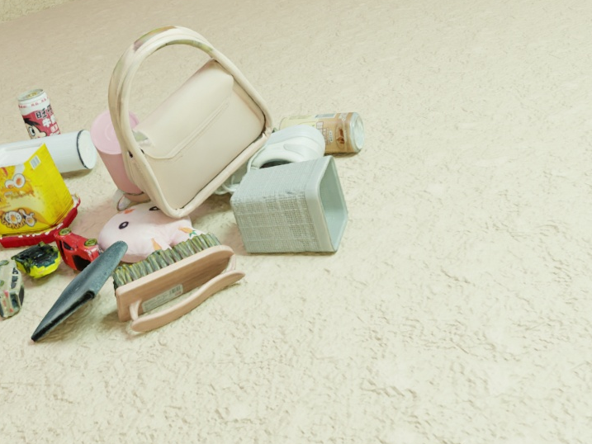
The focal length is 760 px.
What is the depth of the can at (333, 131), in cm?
111.1
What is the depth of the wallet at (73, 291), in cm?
85.8
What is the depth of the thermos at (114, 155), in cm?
103.6
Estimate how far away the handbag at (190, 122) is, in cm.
90.8
